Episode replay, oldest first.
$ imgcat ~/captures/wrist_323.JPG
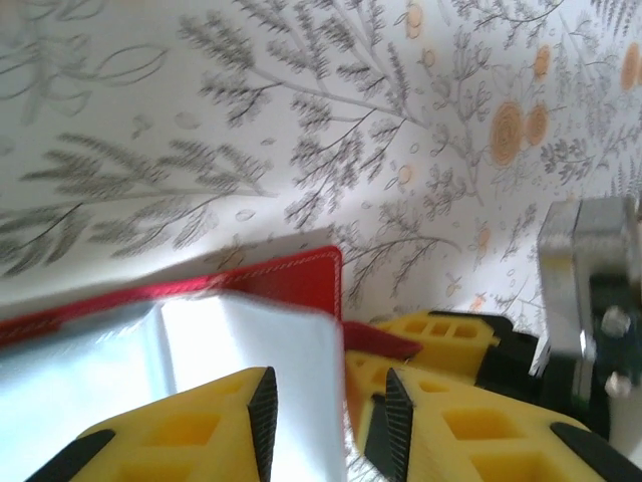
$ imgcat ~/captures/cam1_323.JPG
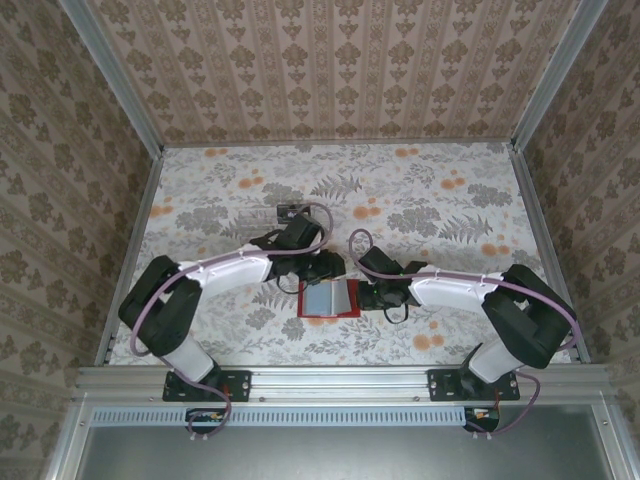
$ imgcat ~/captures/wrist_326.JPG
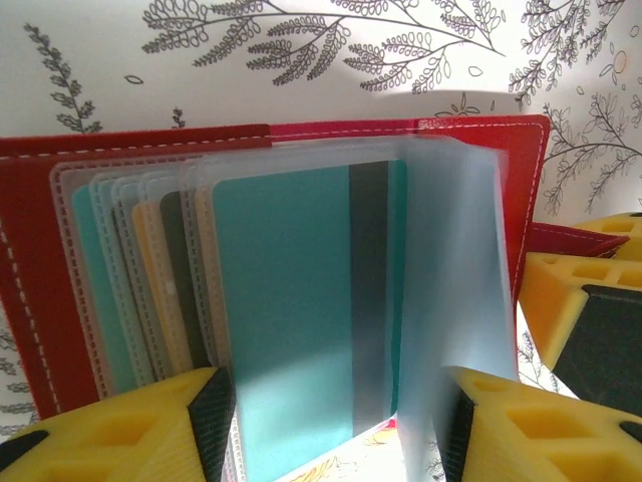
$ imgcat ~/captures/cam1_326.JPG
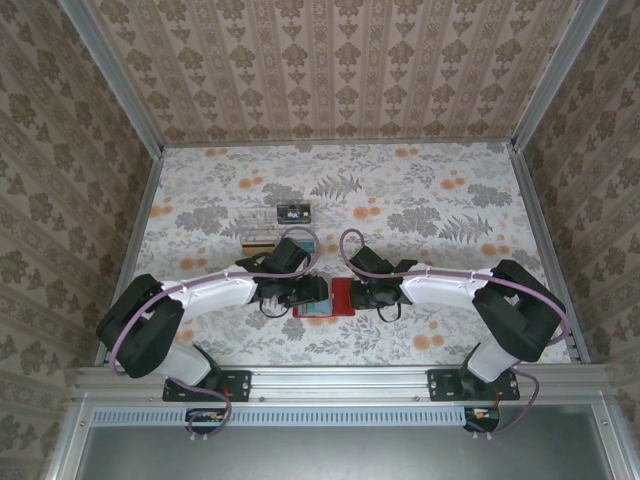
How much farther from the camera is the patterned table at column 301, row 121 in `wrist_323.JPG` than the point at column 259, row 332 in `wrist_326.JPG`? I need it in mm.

55 millimetres.

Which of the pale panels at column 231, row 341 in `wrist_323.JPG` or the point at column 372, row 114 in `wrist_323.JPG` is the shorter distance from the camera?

The pale panels at column 231, row 341 in `wrist_323.JPG`.

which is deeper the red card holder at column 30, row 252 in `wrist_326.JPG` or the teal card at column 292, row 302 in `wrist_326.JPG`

The teal card.

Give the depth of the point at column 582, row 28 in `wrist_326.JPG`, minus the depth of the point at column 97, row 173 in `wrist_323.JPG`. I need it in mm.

37 millimetres.

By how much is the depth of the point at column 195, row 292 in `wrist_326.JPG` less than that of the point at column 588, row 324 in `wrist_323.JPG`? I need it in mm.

22 millimetres.

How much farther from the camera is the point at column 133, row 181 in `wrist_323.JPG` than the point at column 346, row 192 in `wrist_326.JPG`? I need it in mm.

21 millimetres.

